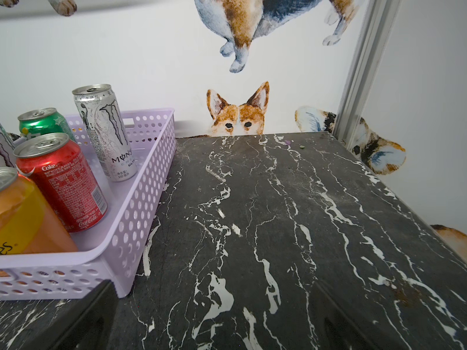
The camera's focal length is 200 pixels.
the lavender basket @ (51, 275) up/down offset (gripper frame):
5.5 cm down
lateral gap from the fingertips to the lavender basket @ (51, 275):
13.8 cm to the left
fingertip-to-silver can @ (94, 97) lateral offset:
17.3 cm to the left
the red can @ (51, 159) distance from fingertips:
22.5 cm
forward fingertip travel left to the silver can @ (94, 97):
23.5 cm
